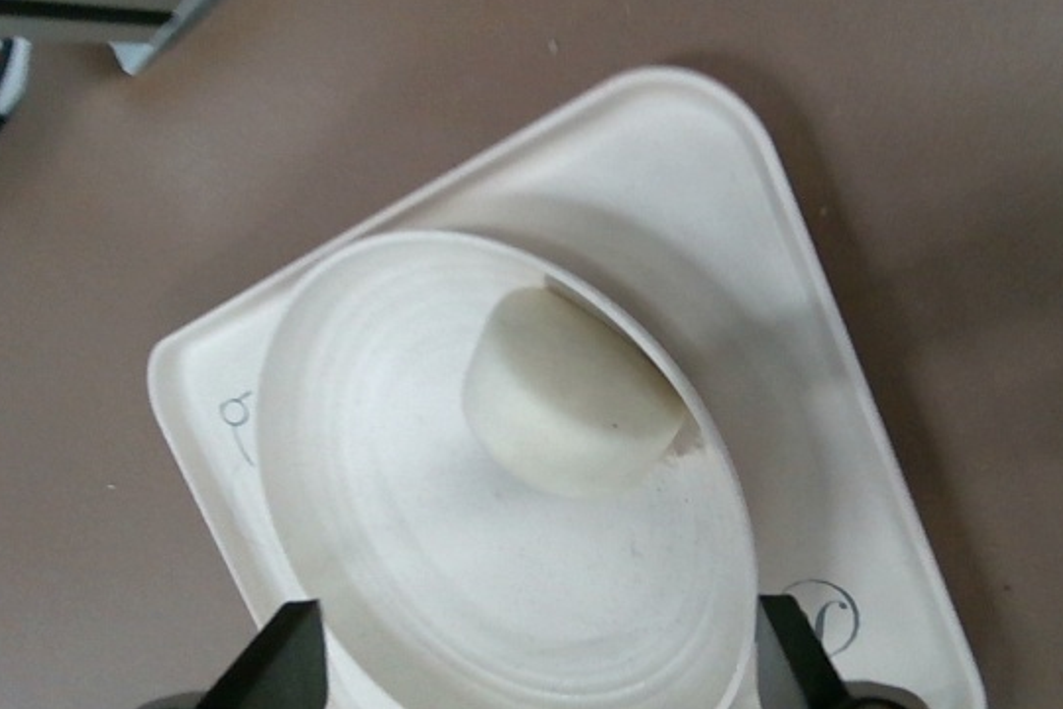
Was the camera aimed too far left to have the tray at 745,197 centred?
1. yes 2. no
1
To centre the tray at 745,197 in view, should the wrist camera pan right or left?
1. right 2. left
1
